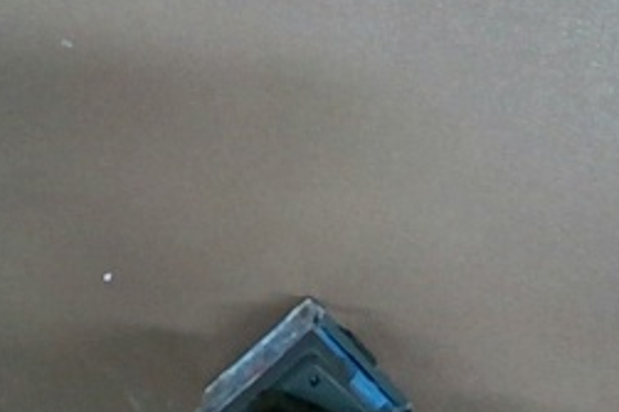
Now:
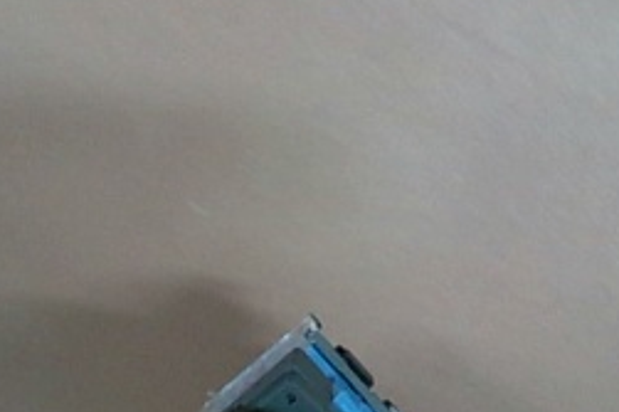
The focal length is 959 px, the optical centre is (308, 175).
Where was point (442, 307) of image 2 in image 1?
[386, 159]
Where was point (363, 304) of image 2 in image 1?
[289, 160]
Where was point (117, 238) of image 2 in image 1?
out of view
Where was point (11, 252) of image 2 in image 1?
out of view
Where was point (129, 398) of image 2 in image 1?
[13, 286]
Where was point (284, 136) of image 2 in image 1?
out of view
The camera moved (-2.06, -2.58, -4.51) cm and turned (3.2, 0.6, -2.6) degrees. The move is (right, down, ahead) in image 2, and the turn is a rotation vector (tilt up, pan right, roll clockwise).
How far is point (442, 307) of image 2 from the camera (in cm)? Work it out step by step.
Same point in image 1: (386, 159)
Lens distortion: small
With the camera's turn undone = (386, 159) rotated by (-3.2, -0.6, 2.6) degrees = (375, 216)
Shift in y = 216 - 307 = -91 px
Pixels from centre = 216 - 175 = 41 px
Depth = (focal length * move down - pixels from centre * move ahead) / shift = (959 * (-2.58) - 41 * (-4.51)) / (-91) = (-2474.22 - (-184.91)) / (-91) = -2289.31 / (-91) = 25.2 cm
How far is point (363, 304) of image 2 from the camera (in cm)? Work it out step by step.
Same point in image 1: (289, 160)
Lens distortion: small
With the camera's turn undone = (289, 160) rotated by (-3.2, -0.6, 2.6) degrees = (278, 212)
Shift in y = 212 - 304 = -92 px
Pixels from centre = 212 - 175 = 37 px
Depth = (focal length * move down - pixels from centre * move ahead) / shift = (959 * (-2.58) - 37 * (-4.51)) / (-92) = (-2474.22 - (-166.87)) / (-92) = -2307.35 / (-92) = 25.1 cm
